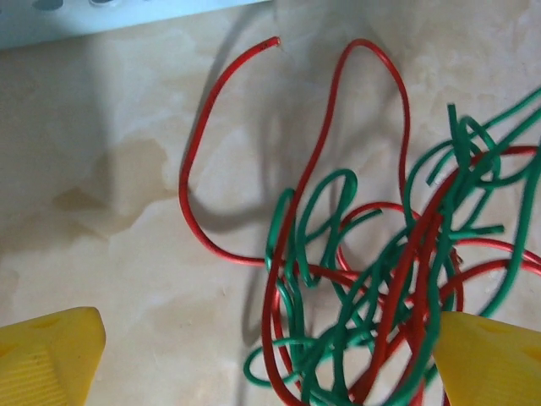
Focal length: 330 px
Let me know the depth of the point at (168,56). Give it in m. Answer in a sentence. Relative to the camera, the point at (168,56) sits at a depth of 0.124 m.
which of the point at (234,125) and the point at (106,202) does the camera see from farther away
Answer in a sentence. When the point at (234,125) and the point at (106,202) are compared by camera distance, the farther is the point at (234,125).
distance the point at (353,167) and the point at (510,358)
Give it in m. Answer in a sentence. The point at (353,167) and the point at (510,358) are 0.105 m apart.
